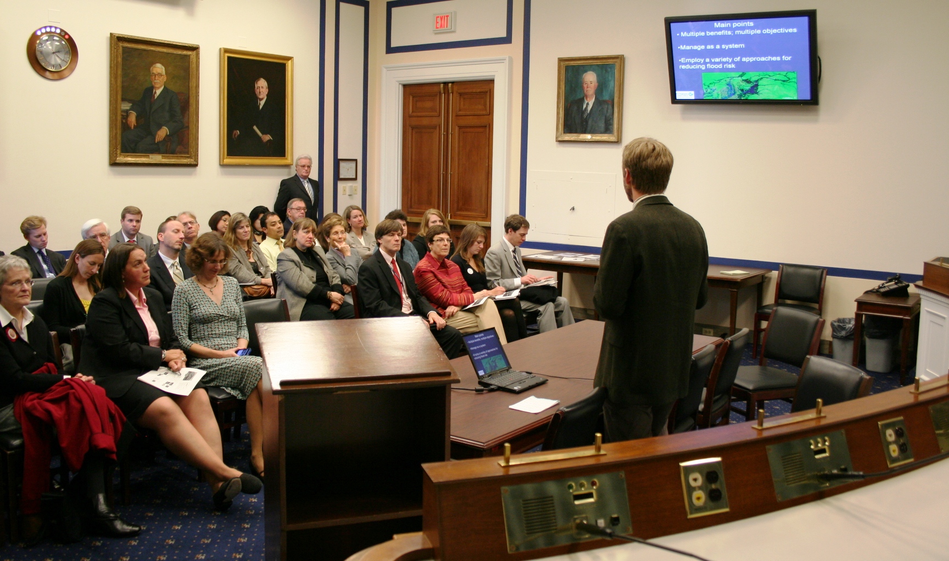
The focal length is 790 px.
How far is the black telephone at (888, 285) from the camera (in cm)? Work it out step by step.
Edge pixels: (864, 292), (908, 294)
Physical span across the view ≈ 34.7 cm
Span in pixels = sqrt((908 - 864)^2 + (294 - 292)^2) = 44 px
Distance = focal length * physical span / span in pixels = 790 * 34.7 / 44 = 623.0 cm
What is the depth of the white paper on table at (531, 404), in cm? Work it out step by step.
Edge pixels: (508, 407), (559, 401)
Physical span across the view ≈ 20.0 cm
Span in pixels = sqrt((559 - 508)^2 + (407 - 401)^2) = 51 px
Distance = focal length * physical span / span in pixels = 790 * 20.0 / 51 = 309.8 cm
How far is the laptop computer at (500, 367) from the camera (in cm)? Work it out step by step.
Edge pixels: (465, 335), (523, 391)
Physical span across the view ≈ 34.8 cm
Span in pixels = sqrt((523 - 465)^2 + (391 - 335)^2) = 81 px
Distance = focal length * physical span / span in pixels = 790 * 34.8 / 81 = 339.4 cm
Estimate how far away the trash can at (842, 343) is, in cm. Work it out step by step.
Edge pixels: (842, 317), (840, 361)
Physical span across the view ≈ 36.1 cm
Span in pixels = sqrt((842 - 840)^2 + (361 - 317)^2) = 44 px
Distance = focal length * physical span / span in pixels = 790 * 36.1 / 44 = 648.2 cm
